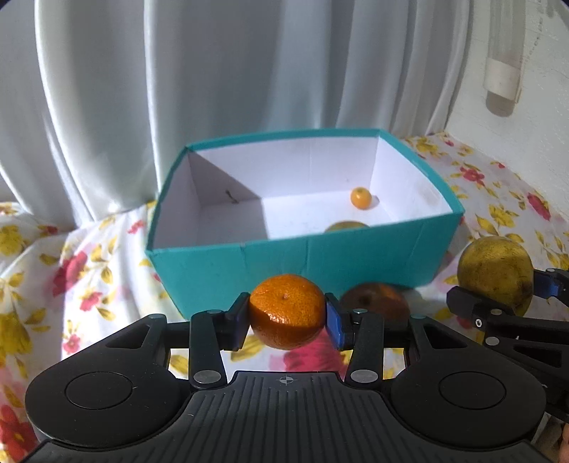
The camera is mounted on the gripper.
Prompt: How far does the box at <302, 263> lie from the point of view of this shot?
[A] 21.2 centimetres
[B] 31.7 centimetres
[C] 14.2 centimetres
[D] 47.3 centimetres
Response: A

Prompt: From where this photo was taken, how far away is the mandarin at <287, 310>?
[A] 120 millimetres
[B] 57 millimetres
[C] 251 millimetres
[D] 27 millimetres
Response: A

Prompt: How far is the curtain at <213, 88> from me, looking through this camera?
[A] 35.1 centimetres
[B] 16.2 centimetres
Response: A

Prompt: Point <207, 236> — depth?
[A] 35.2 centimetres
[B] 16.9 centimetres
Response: A

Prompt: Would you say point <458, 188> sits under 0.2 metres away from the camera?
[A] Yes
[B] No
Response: B

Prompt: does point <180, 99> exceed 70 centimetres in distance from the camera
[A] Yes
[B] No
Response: B

